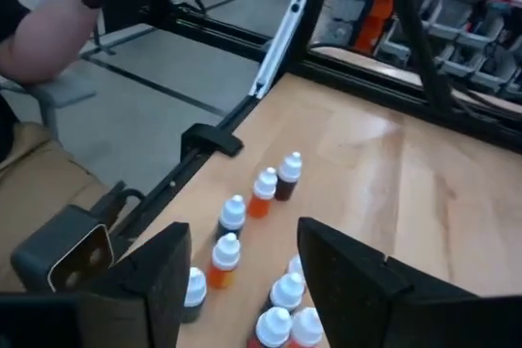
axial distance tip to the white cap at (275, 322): 3 cm
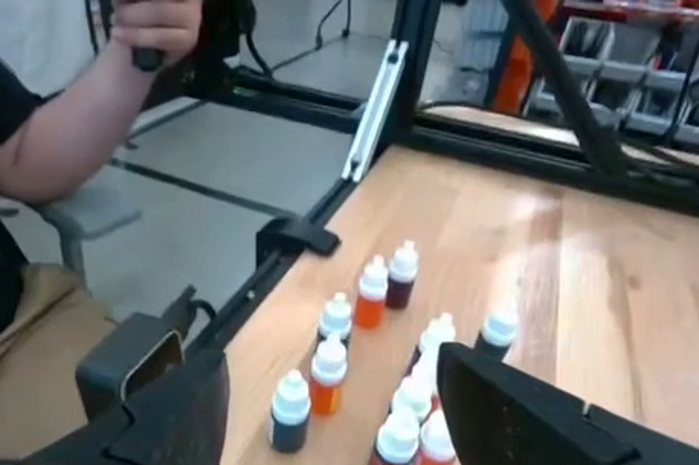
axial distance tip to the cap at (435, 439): 8 cm
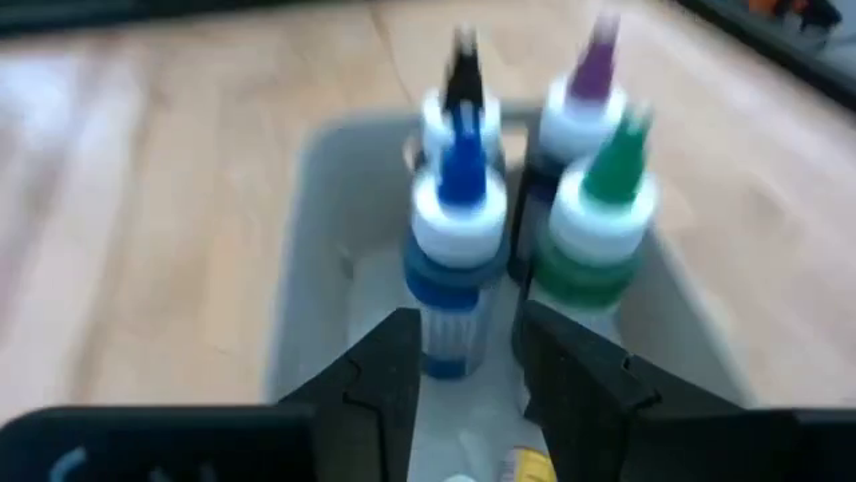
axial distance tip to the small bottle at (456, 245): 2 cm
